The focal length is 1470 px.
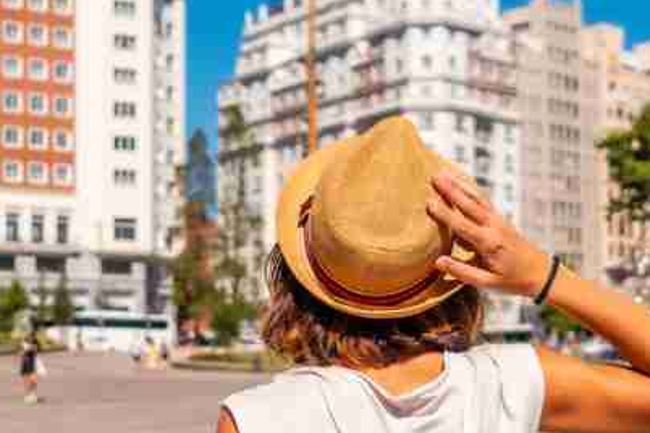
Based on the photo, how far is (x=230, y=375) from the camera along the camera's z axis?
161 feet

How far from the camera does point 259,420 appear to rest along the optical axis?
217 centimetres

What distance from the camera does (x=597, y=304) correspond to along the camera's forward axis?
242cm

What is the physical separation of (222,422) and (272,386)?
16 cm

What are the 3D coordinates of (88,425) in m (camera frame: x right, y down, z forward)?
(-3.83, 3.38, 23.63)

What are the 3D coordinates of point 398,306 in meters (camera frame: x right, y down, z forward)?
(0.11, 0.14, 2.29)

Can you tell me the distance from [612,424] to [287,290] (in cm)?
62

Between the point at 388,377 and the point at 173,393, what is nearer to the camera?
the point at 388,377

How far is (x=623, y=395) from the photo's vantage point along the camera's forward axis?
2.48 m

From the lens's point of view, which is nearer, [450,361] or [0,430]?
[450,361]

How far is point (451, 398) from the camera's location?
7.64ft

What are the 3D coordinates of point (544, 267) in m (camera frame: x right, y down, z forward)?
(0.36, 0.08, 2.40)

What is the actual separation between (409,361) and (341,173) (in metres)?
0.35

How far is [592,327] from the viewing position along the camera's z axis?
2488 millimetres

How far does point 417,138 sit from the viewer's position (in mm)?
2267

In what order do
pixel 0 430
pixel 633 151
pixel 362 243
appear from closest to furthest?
pixel 362 243 → pixel 0 430 → pixel 633 151

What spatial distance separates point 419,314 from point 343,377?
0.18 metres

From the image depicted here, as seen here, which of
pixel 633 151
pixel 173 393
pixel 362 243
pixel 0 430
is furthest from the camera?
pixel 633 151

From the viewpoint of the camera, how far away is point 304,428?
7.19 ft

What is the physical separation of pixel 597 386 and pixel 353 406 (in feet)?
1.55

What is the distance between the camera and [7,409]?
28103mm

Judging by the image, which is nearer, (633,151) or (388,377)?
(388,377)

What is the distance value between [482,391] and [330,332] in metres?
0.27
